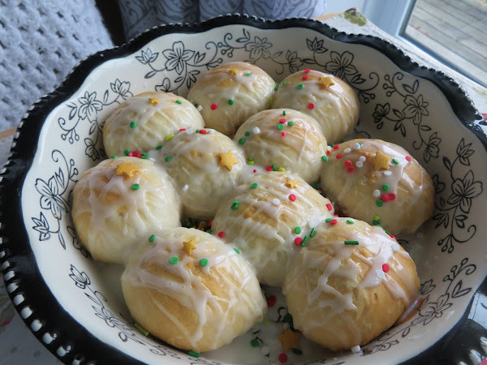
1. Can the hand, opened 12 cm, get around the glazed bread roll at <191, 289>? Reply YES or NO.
YES
